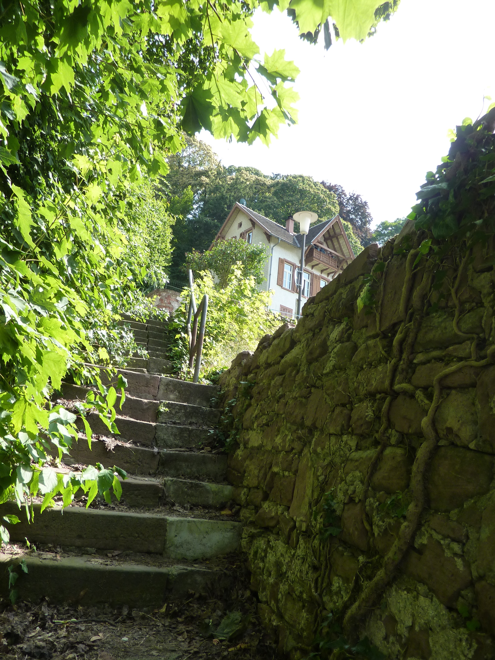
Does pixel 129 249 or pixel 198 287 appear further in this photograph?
pixel 198 287

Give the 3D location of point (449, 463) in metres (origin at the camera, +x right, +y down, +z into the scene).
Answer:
(0.55, 0.37, 1.18)

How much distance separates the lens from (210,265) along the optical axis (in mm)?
15719

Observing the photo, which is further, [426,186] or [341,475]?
[341,475]

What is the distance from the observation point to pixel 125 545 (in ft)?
7.81

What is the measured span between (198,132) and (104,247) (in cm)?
170

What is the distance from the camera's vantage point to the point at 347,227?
864 inches

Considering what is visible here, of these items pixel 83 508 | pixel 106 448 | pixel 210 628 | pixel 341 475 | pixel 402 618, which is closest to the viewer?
pixel 402 618

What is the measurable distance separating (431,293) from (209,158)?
24.0 meters

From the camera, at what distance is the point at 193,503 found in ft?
9.27

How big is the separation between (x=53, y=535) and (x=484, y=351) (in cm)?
222

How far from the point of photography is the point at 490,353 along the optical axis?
1109 mm

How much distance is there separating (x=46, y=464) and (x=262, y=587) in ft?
4.43

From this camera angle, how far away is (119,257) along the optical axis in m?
3.00

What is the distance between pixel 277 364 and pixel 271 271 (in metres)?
14.2

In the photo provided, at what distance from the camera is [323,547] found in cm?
170

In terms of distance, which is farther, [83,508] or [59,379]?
[83,508]

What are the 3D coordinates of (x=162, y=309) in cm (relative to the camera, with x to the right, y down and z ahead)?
(-127, -30, 646)

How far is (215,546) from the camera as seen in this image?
2.53 meters

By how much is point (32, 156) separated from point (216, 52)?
1.07 m

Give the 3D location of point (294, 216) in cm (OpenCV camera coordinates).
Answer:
(74, -180, 686)

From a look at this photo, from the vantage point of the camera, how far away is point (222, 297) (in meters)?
6.34

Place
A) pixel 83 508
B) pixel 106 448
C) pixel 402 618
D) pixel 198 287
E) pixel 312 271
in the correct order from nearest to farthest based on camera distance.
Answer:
pixel 402 618
pixel 83 508
pixel 106 448
pixel 198 287
pixel 312 271
